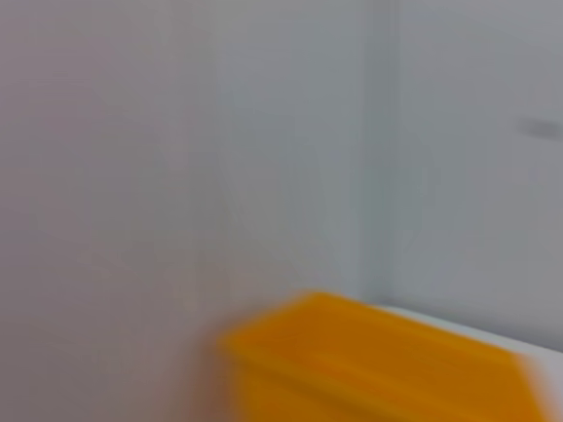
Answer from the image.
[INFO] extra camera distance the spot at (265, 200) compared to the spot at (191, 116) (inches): 3.6
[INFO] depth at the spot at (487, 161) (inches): 28.8
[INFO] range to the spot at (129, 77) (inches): 16.3
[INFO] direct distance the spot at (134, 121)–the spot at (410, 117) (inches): 16.5
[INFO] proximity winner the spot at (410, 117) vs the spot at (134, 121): spot at (134, 121)
